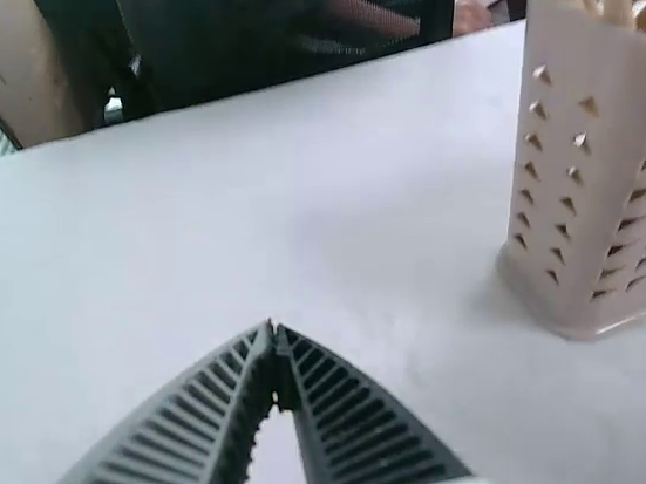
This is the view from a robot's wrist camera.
What distance is the spot at 473,280 from the camera at?

28.7 centimeters from the camera.

Order the spot at 305,279 and the spot at 436,56 by distance to the camera: which is closest?

The spot at 305,279 is the nearer one.

Checking: how far is the spot at 305,279 from the spot at 509,437?

About 12.8 centimeters, straight-line.

Measure the straight-line distance from the spot at 358,254 to the spot at 297,247.

Around 3.7 centimeters.

